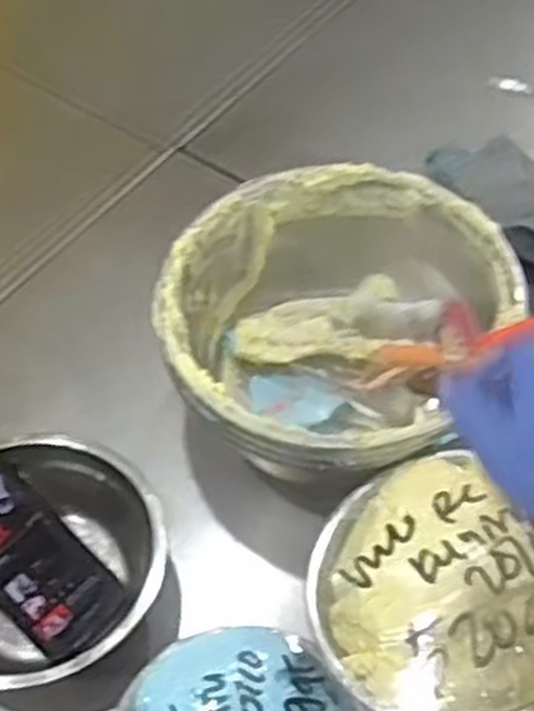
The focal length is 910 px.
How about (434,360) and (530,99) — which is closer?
(434,360)

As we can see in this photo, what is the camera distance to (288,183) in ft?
2.568

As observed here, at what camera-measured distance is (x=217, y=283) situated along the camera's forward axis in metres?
0.777

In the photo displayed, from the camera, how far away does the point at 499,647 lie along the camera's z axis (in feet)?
1.739

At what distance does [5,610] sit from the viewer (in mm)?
655

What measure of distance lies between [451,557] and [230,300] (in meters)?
0.325

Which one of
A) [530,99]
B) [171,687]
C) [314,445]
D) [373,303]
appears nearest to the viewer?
[171,687]

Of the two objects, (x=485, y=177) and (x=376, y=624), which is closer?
(x=376, y=624)

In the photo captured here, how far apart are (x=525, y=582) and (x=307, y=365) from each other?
0.894 feet

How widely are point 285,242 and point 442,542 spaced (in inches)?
13.82

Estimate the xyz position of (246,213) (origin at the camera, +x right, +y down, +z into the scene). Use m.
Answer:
(-0.016, -0.114, 0.776)

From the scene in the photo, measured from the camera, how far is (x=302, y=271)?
2.740 feet

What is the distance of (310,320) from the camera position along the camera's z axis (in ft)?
2.539

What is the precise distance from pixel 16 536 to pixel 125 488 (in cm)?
8.8

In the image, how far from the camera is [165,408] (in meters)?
0.807

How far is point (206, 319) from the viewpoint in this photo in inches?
30.60

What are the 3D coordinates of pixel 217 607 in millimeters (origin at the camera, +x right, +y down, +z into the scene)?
(-39, 197, 698)

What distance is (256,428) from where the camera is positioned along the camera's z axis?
63.0 centimetres

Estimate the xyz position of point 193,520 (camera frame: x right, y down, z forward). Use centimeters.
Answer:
(-6.0, 13.4, 72.8)

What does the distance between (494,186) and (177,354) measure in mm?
402

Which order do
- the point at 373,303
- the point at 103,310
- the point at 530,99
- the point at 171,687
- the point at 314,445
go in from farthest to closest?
the point at 530,99
the point at 103,310
the point at 373,303
the point at 314,445
the point at 171,687

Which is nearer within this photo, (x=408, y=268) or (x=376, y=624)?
(x=376, y=624)

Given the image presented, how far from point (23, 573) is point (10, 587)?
1.4cm
